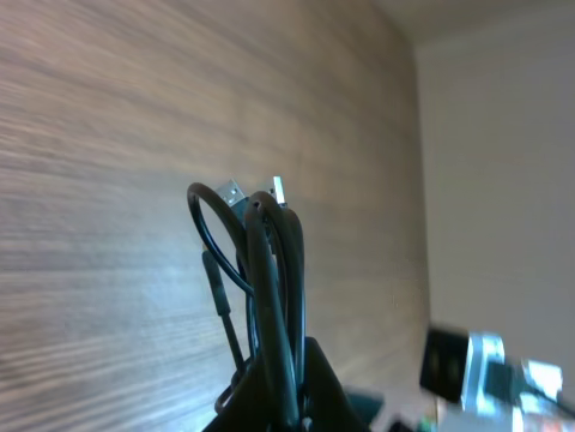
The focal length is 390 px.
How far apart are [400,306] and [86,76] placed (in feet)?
2.006

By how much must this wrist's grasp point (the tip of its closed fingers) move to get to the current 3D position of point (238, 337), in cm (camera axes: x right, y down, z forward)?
(-4.9, 8.6, 28.8)

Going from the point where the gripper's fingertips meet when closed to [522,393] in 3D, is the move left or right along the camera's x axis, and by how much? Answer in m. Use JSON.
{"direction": "right", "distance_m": 0.122}

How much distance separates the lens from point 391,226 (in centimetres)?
69.6

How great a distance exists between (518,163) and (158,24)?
0.700 metres

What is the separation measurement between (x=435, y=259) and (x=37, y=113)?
77.0 cm

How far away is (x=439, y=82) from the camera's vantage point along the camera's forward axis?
33.33 inches

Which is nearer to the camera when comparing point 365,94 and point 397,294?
point 365,94

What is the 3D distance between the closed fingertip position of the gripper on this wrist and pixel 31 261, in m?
0.224

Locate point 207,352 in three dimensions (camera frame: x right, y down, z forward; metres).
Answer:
(-0.072, 0.124, 0.353)

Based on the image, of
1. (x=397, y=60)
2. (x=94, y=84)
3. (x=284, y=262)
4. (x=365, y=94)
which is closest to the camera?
(x=284, y=262)

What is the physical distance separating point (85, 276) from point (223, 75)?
233mm

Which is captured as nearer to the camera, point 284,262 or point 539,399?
point 284,262

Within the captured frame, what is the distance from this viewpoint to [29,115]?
0.830ft

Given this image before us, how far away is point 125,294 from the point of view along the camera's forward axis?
296 mm

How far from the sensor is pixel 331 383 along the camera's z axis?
0.068m

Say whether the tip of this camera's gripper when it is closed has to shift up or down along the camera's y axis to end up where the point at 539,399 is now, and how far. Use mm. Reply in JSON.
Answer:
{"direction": "down", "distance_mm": 62}

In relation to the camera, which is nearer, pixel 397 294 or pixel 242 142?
pixel 242 142

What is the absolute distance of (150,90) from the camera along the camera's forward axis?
0.325 meters

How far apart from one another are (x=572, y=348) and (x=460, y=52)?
0.623 metres

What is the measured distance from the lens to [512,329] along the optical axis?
74.2cm

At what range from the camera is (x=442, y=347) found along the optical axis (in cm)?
22.6

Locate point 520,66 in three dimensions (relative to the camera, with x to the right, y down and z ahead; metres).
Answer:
(0.462, -0.296, 0.754)

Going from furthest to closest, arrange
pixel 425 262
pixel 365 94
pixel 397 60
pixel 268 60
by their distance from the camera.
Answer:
pixel 425 262 > pixel 397 60 > pixel 365 94 > pixel 268 60

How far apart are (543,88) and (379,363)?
601mm

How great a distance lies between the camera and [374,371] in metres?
0.610

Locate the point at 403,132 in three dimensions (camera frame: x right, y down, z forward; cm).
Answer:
(23.3, -16.7, 77.6)
